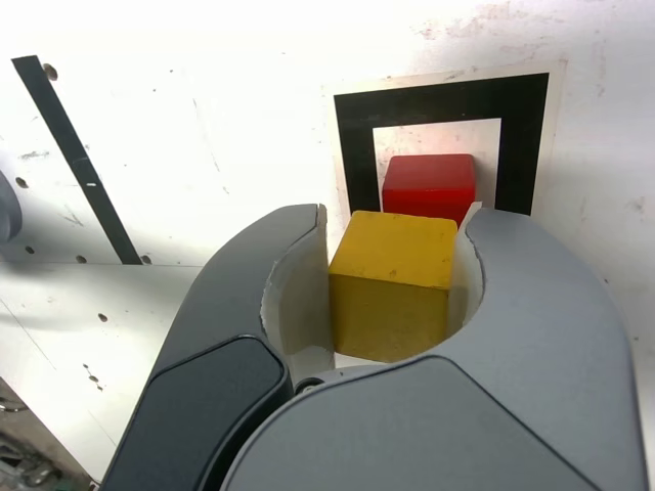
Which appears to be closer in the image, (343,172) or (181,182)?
(343,172)

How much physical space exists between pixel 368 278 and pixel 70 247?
0.964ft

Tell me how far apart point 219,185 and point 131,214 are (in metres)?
0.079

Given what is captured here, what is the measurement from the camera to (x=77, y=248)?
315 millimetres

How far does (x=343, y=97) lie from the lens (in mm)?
200

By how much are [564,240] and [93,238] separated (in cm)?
32.0

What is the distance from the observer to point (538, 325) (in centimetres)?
6.6

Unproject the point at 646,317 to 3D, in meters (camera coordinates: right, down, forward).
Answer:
(0.185, 0.041, 0.228)

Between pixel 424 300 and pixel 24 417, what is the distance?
316.2 centimetres

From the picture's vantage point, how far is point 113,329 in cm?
36.8

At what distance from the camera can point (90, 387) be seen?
0.446 m

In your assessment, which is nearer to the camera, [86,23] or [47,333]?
[86,23]

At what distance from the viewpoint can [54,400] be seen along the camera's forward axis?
0.490m

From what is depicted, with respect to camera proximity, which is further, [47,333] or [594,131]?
[47,333]

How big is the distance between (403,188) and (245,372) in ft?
0.429

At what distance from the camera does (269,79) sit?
0.668ft

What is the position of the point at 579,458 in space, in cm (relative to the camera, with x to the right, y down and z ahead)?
(3.2, 2.6, 4.9)

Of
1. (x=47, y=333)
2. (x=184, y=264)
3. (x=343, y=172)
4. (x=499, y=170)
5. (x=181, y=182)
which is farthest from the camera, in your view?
(x=47, y=333)

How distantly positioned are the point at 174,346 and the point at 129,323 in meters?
0.320

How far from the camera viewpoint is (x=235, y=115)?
0.219 metres

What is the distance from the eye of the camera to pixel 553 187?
7.86 inches

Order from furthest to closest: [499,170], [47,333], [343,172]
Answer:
1. [47,333]
2. [343,172]
3. [499,170]

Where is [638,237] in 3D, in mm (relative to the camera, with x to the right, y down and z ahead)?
(161, -4, 203)
